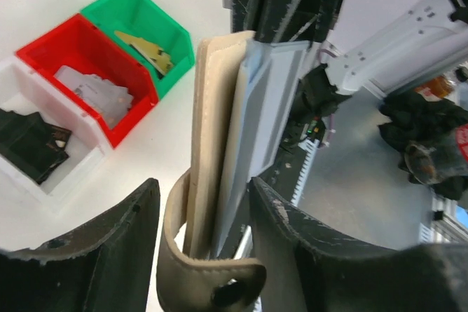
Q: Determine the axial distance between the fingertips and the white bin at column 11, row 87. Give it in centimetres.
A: Approx. 26 cm.
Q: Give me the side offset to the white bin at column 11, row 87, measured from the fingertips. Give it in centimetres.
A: 28 cm left.
